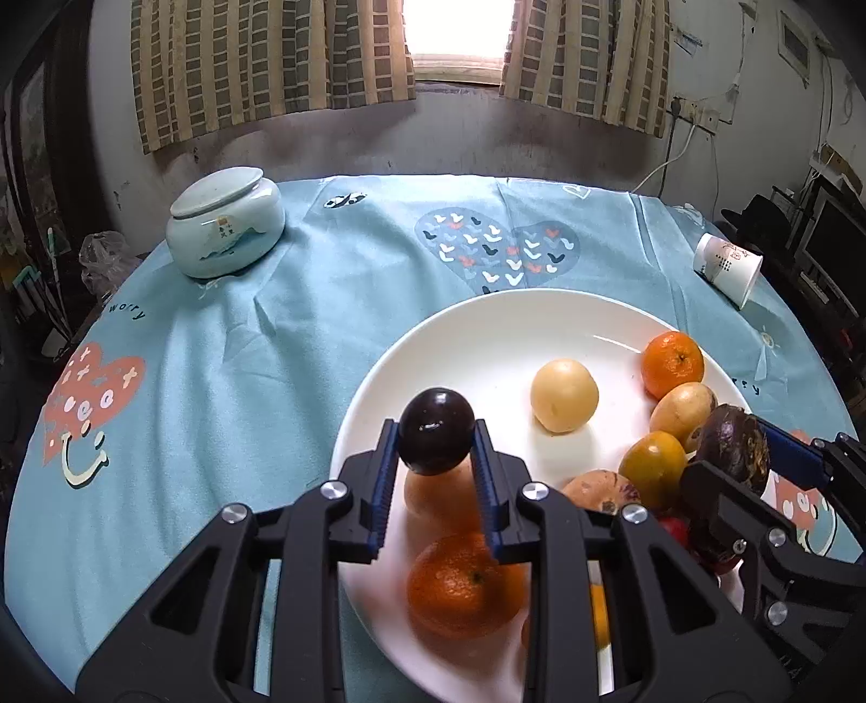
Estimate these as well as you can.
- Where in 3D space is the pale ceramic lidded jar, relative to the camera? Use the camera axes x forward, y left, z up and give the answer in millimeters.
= (248, 189, 102)
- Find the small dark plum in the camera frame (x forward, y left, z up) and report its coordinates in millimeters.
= (102, -1, -31)
